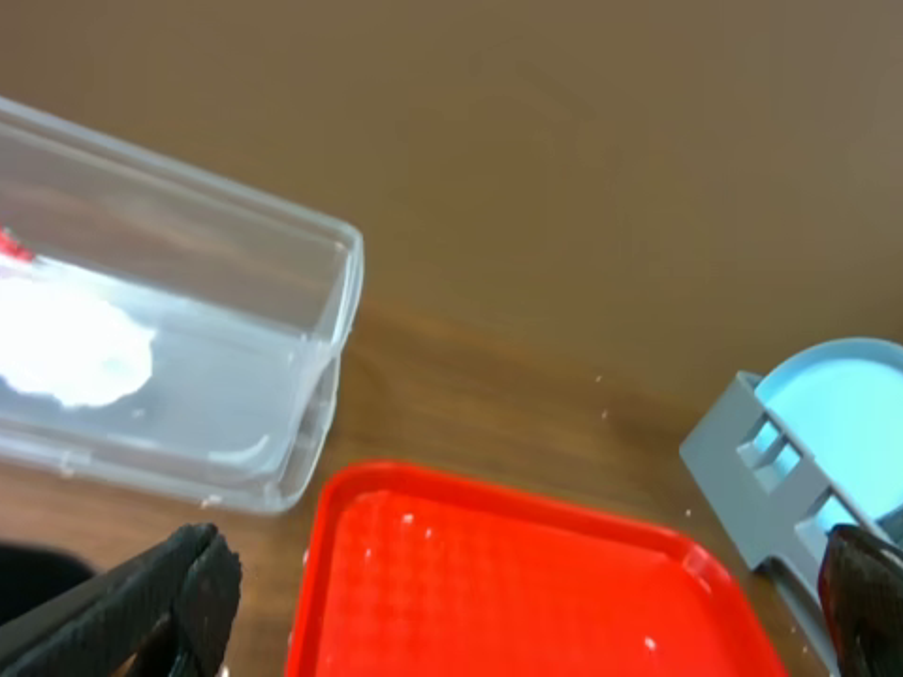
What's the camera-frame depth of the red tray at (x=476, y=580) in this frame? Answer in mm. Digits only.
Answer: 354
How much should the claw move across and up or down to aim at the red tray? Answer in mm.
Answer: left by 30 / down by 209
